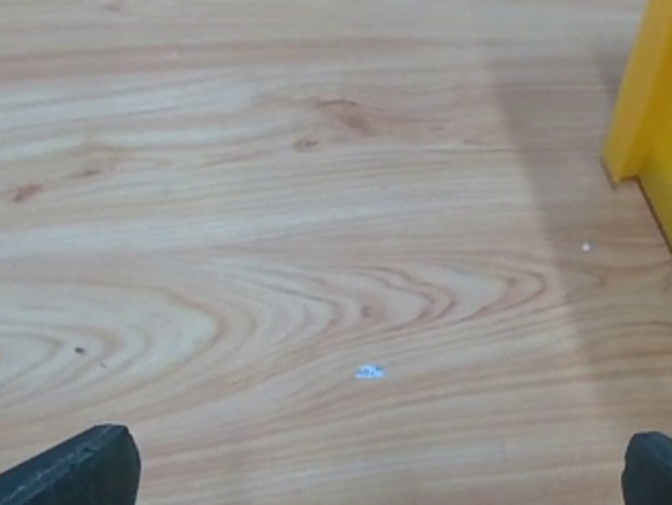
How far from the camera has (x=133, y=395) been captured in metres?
0.254

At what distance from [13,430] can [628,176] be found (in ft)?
0.687

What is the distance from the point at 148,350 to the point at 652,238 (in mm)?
162

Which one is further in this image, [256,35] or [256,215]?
[256,35]

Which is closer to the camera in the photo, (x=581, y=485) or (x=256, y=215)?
(x=581, y=485)

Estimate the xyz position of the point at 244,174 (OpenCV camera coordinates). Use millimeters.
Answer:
(-31, -26, 306)

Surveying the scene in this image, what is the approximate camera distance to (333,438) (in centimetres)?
24.2

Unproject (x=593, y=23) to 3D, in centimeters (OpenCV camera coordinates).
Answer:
(10.1, -8.9, 34.8)

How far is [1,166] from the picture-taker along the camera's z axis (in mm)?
314

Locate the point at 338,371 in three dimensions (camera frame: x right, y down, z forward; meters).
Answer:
(0.001, 0.035, 0.255)

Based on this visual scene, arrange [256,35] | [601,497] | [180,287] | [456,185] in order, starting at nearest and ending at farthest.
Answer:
[601,497] < [180,287] < [456,185] < [256,35]

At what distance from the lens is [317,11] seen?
359mm

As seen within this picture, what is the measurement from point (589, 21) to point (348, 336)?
17.2 centimetres

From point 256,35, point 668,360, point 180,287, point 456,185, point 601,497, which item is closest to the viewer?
point 601,497

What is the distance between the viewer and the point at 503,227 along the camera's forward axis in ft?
0.939

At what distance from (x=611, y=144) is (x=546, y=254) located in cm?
4.5

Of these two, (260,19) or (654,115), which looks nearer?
(654,115)

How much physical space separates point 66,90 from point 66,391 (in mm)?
129

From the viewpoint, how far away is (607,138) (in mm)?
295

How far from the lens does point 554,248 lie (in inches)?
11.03

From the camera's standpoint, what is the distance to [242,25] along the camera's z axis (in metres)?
0.356

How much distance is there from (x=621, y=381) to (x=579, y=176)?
0.080 metres

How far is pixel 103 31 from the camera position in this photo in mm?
356
